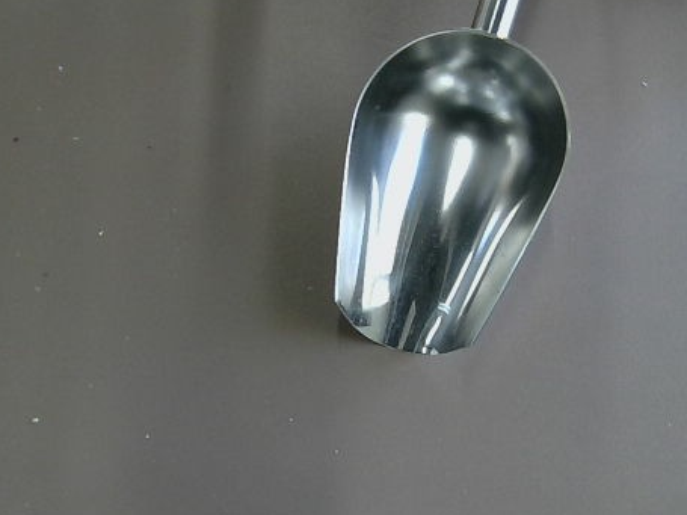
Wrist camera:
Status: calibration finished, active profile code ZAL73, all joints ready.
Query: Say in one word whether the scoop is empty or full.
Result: Empty
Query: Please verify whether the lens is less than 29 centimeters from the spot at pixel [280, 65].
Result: no
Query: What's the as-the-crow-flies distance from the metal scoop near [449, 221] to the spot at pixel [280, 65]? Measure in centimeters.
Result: 12.4
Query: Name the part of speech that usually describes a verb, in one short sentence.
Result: An adverb usually describes a verb.
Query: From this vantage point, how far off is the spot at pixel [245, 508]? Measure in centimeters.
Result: 32.7
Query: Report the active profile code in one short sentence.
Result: The active profile code is ZAL73.
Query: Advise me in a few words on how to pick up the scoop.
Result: Grip it by the handle.
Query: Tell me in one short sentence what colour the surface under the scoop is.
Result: The surface is a dull brownish grey.
